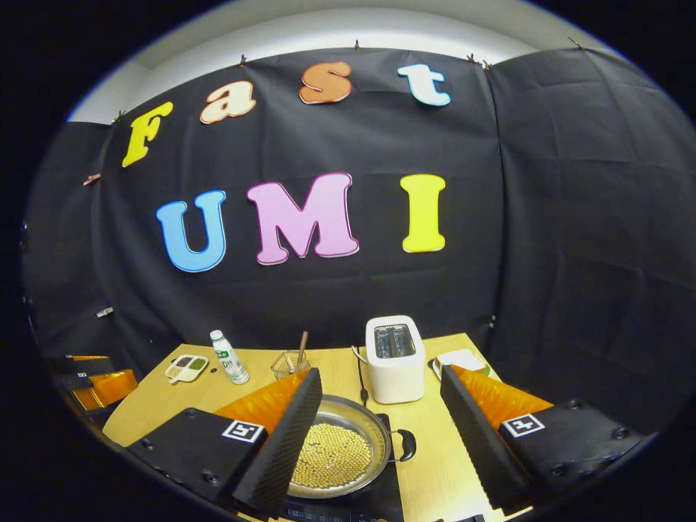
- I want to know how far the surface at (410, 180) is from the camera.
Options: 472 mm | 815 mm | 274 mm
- 815 mm
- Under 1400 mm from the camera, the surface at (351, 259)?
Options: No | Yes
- Yes
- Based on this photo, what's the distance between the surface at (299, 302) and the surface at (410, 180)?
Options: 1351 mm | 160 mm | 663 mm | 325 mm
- 663 mm
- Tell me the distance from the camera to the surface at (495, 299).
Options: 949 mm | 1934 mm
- 949 mm
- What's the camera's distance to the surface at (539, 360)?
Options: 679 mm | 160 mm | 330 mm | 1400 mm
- 679 mm
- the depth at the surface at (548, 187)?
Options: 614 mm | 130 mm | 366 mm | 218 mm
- 614 mm
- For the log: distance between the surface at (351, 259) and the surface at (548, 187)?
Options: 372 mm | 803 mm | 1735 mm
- 803 mm
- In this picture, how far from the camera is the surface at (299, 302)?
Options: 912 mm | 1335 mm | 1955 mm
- 912 mm
